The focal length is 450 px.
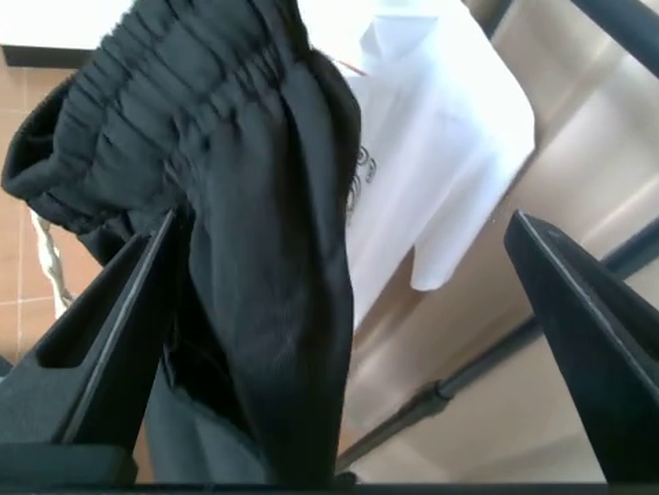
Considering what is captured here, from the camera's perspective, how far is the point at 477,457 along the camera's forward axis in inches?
33.49

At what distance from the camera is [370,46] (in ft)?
1.828

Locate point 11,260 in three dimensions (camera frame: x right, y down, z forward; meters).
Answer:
(-0.982, 0.040, 1.318)

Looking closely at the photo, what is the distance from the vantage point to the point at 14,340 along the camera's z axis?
119.0 cm

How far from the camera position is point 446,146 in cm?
60.1

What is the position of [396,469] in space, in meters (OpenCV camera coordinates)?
(0.177, 0.593, 1.183)

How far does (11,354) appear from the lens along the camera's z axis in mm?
1157

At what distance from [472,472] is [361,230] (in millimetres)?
524

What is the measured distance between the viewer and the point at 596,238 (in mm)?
513

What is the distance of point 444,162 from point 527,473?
520 mm

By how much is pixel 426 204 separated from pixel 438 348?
34.5 cm

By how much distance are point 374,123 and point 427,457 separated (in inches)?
31.30

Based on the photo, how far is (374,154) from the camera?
0.661m

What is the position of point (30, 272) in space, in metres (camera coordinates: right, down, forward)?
(-0.915, 0.078, 1.311)

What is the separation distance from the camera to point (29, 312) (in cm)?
124.6

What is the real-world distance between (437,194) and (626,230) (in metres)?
0.241

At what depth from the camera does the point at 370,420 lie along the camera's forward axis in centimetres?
122.0
